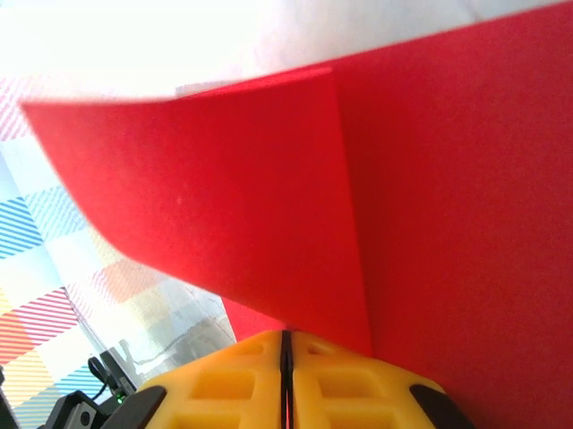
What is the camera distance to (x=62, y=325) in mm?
637

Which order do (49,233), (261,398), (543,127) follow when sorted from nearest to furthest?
(543,127), (261,398), (49,233)

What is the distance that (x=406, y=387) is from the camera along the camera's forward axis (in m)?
0.061

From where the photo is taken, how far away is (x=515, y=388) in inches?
2.08

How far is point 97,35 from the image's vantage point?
11.2 cm

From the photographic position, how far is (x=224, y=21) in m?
0.067

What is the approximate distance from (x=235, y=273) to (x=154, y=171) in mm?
33

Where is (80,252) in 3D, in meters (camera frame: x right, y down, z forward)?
(-0.184, 0.033, 0.318)

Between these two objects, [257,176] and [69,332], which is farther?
[69,332]

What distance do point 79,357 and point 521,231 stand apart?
801 mm

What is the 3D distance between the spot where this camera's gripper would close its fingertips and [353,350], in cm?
2.3

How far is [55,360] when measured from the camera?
25.21 inches

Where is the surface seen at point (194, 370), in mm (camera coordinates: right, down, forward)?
(-17, 30, 68)

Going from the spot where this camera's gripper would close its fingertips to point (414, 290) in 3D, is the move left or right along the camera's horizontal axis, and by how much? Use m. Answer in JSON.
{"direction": "right", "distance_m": 0.021}

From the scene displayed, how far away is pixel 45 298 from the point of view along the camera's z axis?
60.9cm

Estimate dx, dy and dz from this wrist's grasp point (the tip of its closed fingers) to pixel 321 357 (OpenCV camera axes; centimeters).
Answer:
(0.7, -0.6, -2.0)

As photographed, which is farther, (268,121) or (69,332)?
(69,332)

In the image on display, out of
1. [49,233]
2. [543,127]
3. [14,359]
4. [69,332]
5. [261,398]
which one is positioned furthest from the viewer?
[69,332]

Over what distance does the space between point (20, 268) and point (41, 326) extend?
0.381 ft

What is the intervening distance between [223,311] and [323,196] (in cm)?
7.5

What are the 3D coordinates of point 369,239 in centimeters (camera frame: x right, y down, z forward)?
(1.5, 0.4, 6.2)

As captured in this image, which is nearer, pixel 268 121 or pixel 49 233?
pixel 268 121

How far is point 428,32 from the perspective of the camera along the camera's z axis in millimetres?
43

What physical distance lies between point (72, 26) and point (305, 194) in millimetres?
116

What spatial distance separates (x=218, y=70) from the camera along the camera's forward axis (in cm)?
7.4

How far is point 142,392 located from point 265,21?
68 millimetres

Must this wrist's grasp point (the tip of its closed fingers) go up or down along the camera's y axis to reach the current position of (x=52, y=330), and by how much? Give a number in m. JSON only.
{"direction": "down", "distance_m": 0.171}
